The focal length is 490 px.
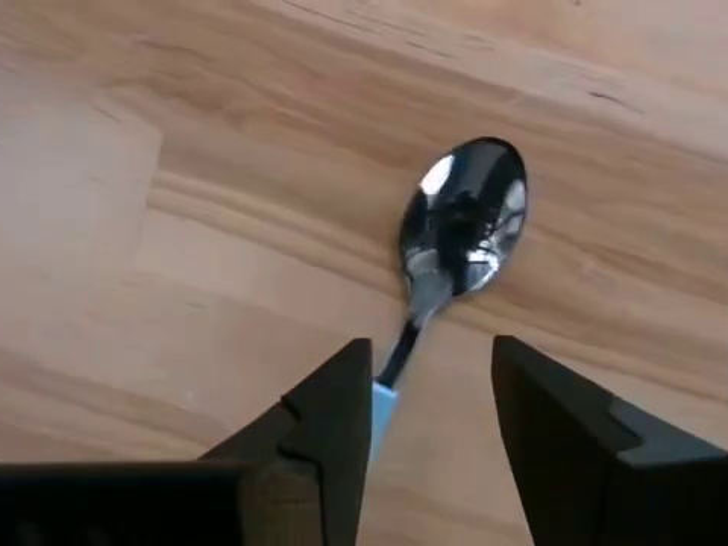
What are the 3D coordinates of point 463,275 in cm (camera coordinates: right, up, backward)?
(2.7, -0.1, -13.0)

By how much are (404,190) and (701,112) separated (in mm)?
82

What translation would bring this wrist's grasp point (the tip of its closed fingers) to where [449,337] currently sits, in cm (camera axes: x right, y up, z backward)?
(0.8, 0.0, -2.8)

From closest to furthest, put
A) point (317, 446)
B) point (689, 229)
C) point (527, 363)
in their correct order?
point (317, 446) < point (527, 363) < point (689, 229)

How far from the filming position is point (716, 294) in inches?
5.09

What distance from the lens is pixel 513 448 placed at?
90 millimetres

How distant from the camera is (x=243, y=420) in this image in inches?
5.69

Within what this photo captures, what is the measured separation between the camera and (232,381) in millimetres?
144

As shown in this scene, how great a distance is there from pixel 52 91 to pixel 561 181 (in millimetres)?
143

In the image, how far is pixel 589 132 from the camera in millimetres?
129

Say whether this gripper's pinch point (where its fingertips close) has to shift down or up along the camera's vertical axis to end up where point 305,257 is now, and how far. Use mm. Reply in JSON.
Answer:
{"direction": "up", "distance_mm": 23}

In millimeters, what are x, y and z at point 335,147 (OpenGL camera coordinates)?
(-7, 34, -135)

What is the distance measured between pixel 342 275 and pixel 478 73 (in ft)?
0.216

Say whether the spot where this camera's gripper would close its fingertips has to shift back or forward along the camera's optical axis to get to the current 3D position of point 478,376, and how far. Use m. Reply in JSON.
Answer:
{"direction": "forward", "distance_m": 0.029}

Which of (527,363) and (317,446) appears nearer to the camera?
(317,446)

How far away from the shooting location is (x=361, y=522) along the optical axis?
0.144 meters

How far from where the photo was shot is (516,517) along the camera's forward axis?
0.140 meters

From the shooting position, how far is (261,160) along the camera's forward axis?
0.451ft

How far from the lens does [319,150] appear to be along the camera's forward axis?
0.446 ft

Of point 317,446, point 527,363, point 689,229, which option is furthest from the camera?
point 689,229

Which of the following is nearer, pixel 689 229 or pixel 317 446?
pixel 317 446

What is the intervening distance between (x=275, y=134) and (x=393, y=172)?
0.112 ft

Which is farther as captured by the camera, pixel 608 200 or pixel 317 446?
pixel 608 200

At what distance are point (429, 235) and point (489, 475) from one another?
2.79 inches

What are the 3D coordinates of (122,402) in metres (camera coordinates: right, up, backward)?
(-0.071, -0.038, -0.147)

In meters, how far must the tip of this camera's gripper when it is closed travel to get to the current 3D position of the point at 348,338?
0.037

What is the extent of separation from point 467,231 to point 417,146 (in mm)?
27
